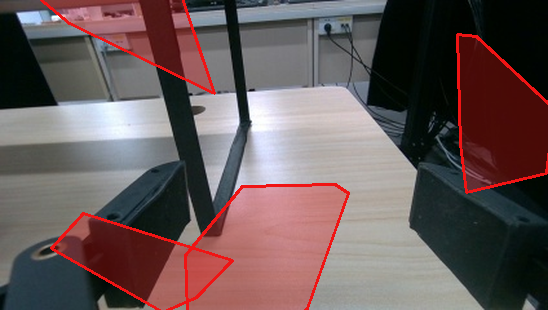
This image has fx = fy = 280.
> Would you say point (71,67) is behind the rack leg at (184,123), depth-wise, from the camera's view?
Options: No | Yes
Yes
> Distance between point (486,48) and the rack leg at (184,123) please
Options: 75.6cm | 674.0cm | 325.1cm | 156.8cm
75.6cm
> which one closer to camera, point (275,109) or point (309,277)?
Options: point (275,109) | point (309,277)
point (309,277)
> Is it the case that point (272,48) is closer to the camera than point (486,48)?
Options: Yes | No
No
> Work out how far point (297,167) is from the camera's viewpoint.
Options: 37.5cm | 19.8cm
19.8cm
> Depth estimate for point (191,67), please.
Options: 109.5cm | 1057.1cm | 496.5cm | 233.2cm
109.5cm
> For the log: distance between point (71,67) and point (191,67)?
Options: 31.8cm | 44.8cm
44.8cm
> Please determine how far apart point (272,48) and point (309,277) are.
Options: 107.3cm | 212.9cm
107.3cm
